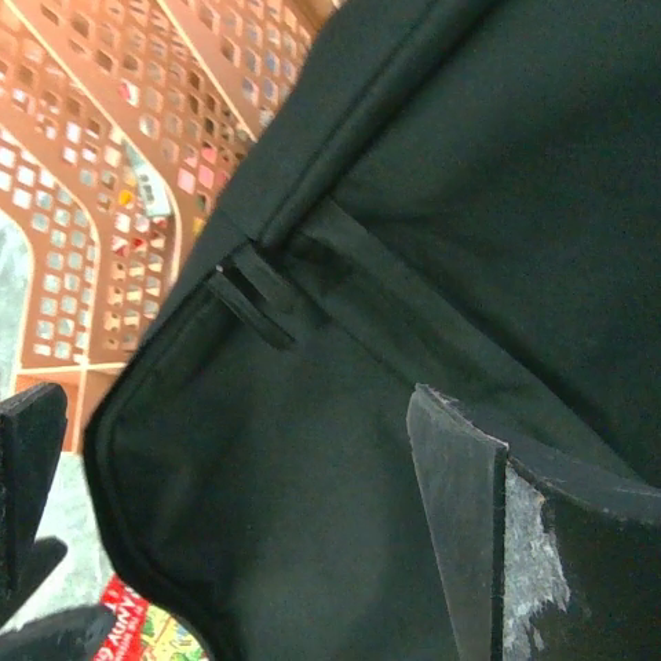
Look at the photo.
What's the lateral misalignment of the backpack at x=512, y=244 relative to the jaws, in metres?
0.110 m to the right, roughly.
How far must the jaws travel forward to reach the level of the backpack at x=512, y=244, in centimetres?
I'd say 10.3 cm.
